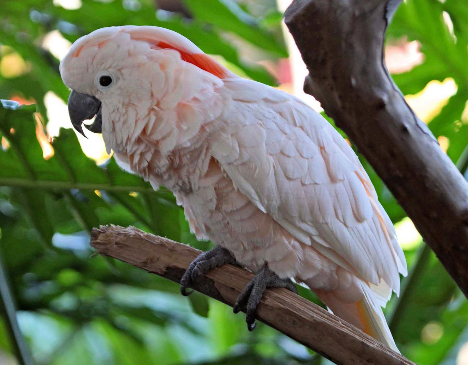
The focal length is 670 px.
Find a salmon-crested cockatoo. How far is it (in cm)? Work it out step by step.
Pixel: (240, 171)
Endpoints: (78, 40), (394, 344)
Span in the image = sqrt((394 - 78)^2 + (344 - 40)^2) = 438 px
Real span: about 44.0 cm
Depth = focal length * real span / span in the image = 670 * 44.0 / 438 = 67.3 cm
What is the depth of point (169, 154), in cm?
66.2
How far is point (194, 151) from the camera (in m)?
0.664
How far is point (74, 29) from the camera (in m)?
0.935
